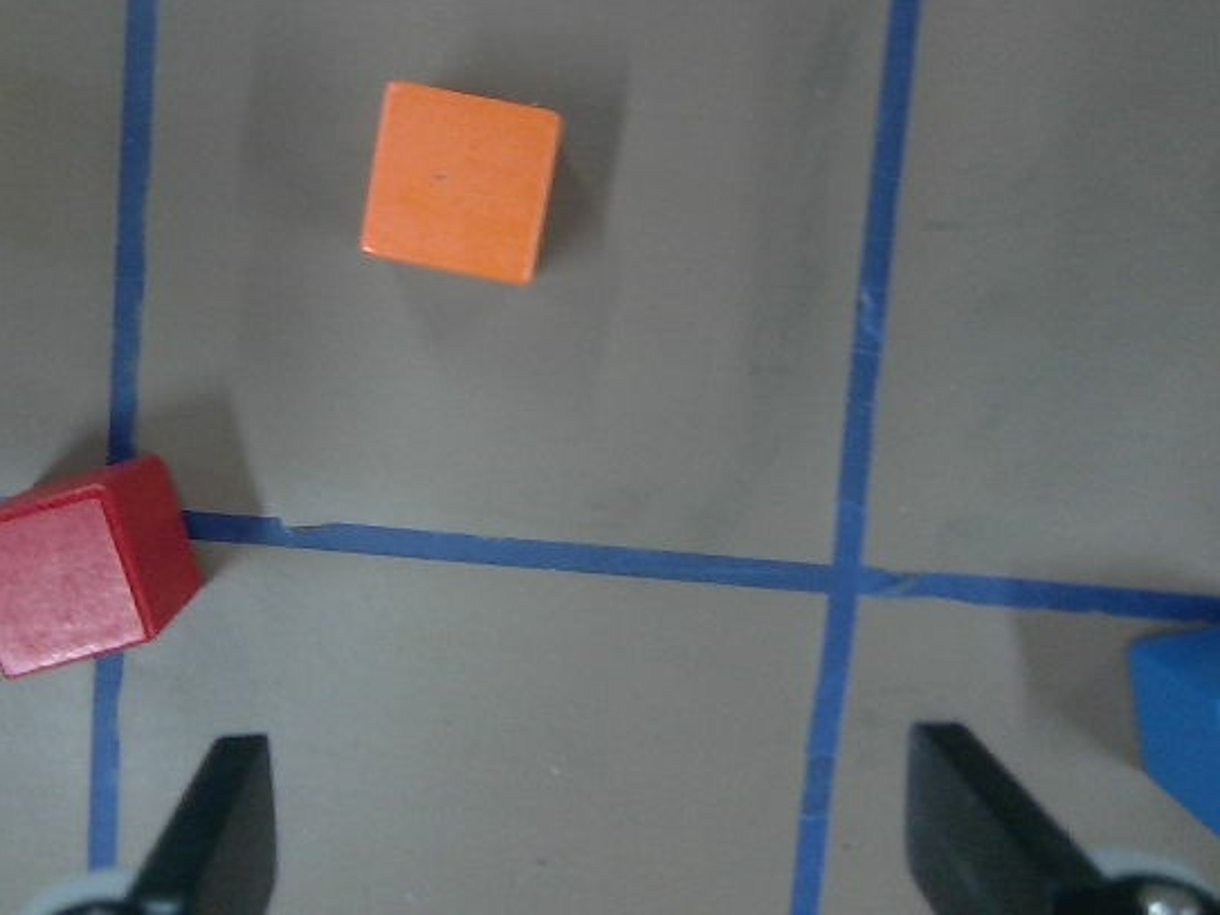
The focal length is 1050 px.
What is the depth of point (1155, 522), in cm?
34.9
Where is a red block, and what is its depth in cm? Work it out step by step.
Pixel: (79, 567)
Edges: (55, 483), (105, 652)
Apparent span = √((105 − 55)² + (652 − 483)²) = 176 px
Real span ≈ 5.1 cm
Depth = focal length × real span ÷ apparent span = 1050 × 5.1 ÷ 176 = 30.4 cm
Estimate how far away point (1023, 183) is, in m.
0.338
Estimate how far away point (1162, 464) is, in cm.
34.7
